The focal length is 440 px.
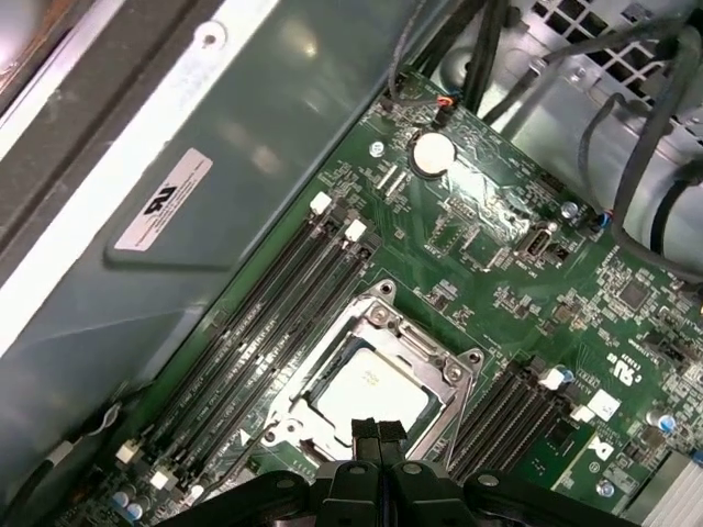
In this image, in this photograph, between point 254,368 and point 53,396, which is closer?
point 53,396

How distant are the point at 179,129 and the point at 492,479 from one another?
10.3cm

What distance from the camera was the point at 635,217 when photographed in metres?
0.23

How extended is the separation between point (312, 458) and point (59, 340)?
5.41 inches

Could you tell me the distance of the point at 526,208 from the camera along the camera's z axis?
0.22m

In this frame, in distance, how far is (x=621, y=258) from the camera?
0.711 ft

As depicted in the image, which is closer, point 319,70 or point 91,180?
point 91,180

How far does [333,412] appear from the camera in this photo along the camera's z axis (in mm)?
209

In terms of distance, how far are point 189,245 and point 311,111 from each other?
0.213 ft

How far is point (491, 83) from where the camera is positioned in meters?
0.23

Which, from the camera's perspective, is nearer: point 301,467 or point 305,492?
point 305,492

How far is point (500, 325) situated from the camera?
8.53 inches

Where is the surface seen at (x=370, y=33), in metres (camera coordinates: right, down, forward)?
(0.007, -0.085, 0.157)

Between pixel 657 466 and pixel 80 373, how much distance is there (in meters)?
0.26

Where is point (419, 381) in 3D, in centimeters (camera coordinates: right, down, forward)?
(3.3, 5.4, 20.9)

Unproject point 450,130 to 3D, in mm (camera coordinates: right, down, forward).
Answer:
(50, -70, 217)

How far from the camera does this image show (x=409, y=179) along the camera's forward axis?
0.713 ft

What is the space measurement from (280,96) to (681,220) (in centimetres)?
22.4

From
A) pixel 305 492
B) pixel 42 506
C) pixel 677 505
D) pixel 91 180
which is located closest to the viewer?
pixel 91 180

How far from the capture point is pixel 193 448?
21.4cm

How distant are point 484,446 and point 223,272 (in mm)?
152

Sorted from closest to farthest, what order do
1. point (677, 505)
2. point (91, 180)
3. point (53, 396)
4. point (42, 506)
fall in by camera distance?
point (91, 180)
point (53, 396)
point (42, 506)
point (677, 505)

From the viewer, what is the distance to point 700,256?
0.23 meters
